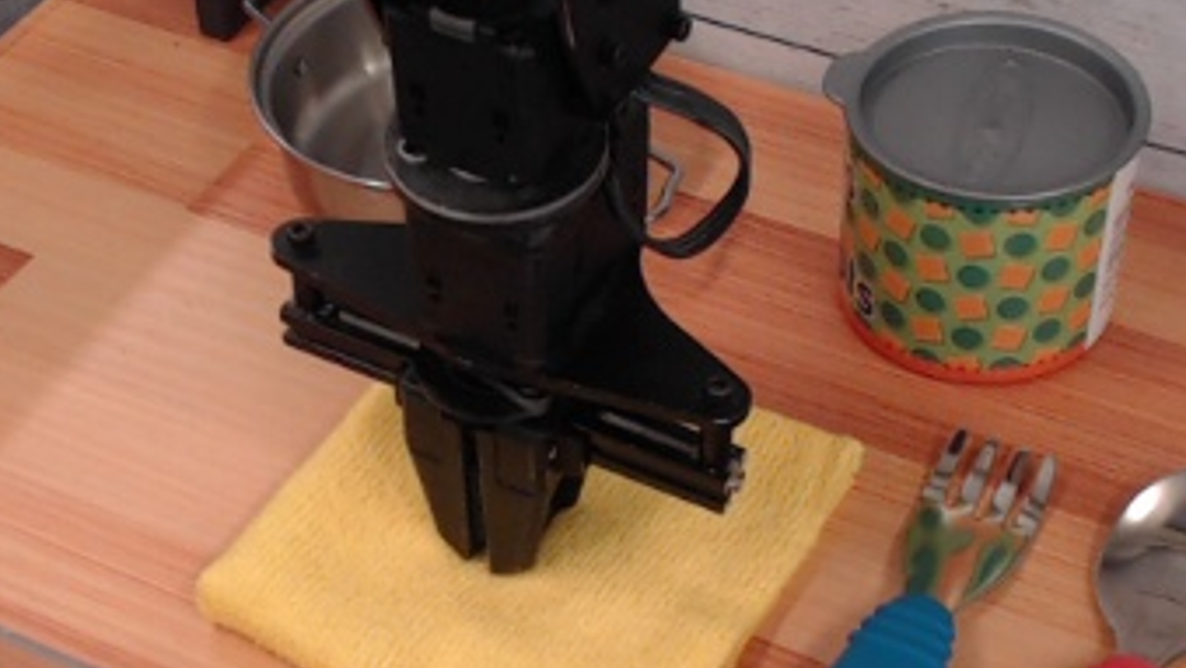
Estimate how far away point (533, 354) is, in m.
0.400
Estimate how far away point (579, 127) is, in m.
0.379
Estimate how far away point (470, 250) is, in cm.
38.8
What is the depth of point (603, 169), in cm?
39.6
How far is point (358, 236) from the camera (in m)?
0.429
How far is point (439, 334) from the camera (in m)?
0.409
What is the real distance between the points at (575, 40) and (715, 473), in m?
0.101
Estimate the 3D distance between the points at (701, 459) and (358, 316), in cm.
8.1
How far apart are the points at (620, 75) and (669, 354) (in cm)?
6.3
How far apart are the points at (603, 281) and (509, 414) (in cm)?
3.4
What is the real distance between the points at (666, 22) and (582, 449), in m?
0.090
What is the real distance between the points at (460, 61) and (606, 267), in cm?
7.1
